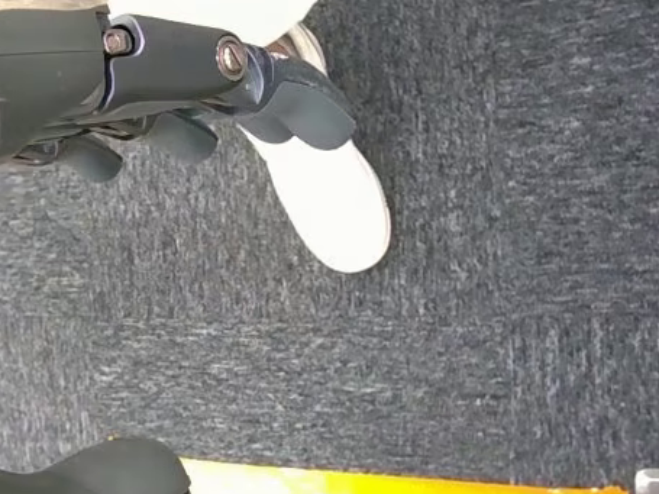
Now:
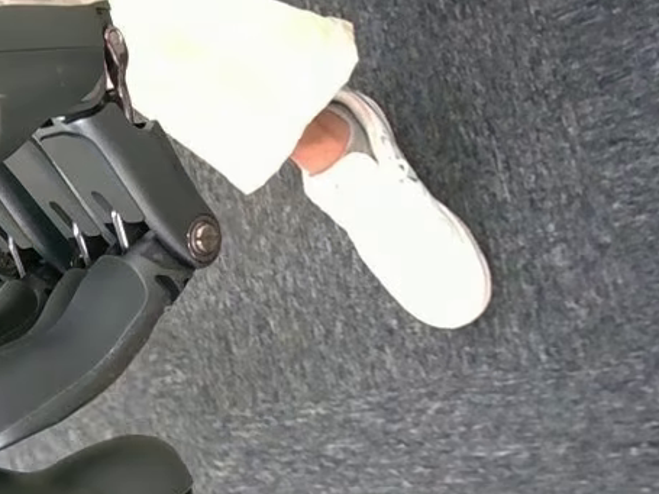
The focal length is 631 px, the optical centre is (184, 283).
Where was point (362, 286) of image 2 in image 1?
[271, 218]
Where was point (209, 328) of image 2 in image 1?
[114, 236]
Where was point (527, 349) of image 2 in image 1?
[409, 301]
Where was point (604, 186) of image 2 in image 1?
[506, 164]
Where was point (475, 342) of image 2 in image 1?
[365, 288]
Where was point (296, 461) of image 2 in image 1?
[180, 375]
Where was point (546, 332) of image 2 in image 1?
[429, 288]
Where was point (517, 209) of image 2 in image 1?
[427, 171]
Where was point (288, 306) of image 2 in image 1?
[197, 227]
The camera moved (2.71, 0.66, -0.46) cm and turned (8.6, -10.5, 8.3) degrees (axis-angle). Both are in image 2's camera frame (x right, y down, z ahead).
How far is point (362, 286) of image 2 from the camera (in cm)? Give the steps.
Same point in image 1: (271, 218)
Lens distortion: small
Without the rotation = (271, 218) rotated by (-8.6, 10.5, -8.3) degrees = (388, 291)
Shift in x = 388 - 362 = 26 px
Pixels from centre = 388 - 184 = 204 px
Depth = (focal length * move right - pixels from centre * move ahead) / shift = (631 * 2.71 - 204 * (-0.46)) / 26 = (1710.01 - (-93.84)) / 26 = 1803.85 / 26 = 69.4 cm
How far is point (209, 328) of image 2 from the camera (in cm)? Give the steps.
Same point in image 1: (114, 236)
Lens distortion: small
Without the rotation = (114, 236) rotated by (-8.6, 10.5, -8.3) degrees = (231, 333)
Shift in x = 231 - 209 = 22 px
Pixels from centre = 231 - 184 = 47 px
Depth = (focal length * move right - pixels from centre * move ahead) / shift = (631 * 2.71 - 47 * (-0.46)) / 22 = (1710.01 - (-21.62)) / 22 = 1731.63 / 22 = 78.7 cm
